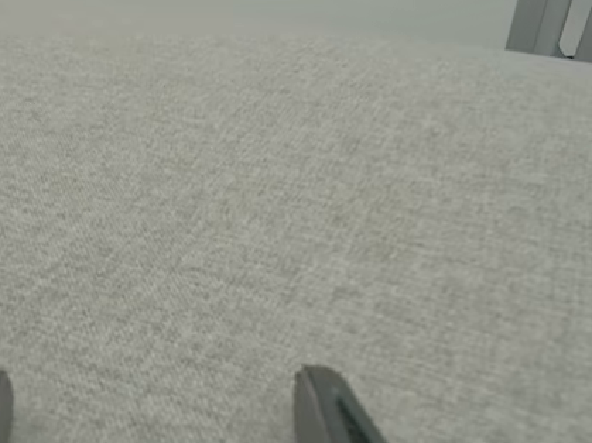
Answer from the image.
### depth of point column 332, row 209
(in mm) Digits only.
157

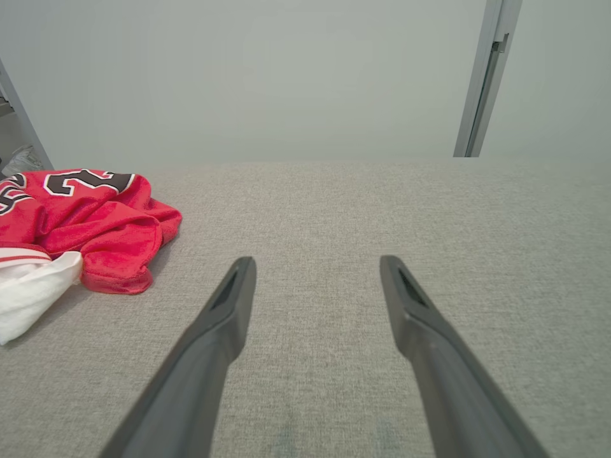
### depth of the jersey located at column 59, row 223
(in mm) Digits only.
276

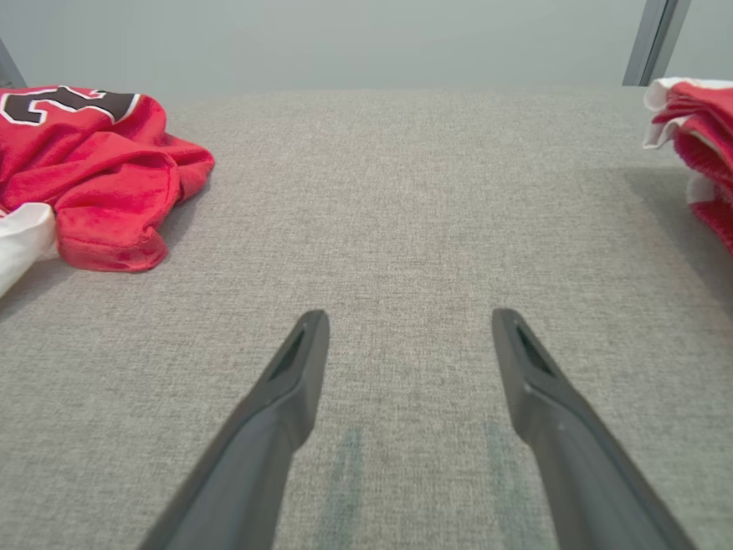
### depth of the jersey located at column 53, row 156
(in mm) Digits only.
247

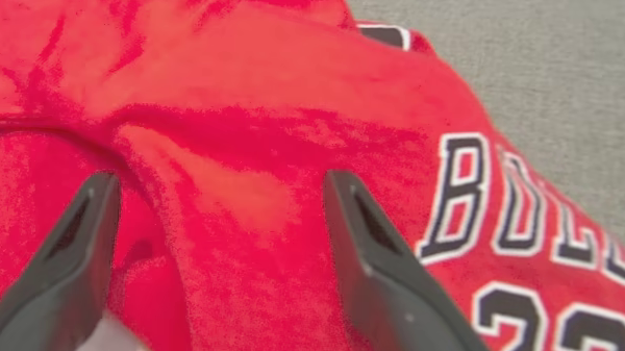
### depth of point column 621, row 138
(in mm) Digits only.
199

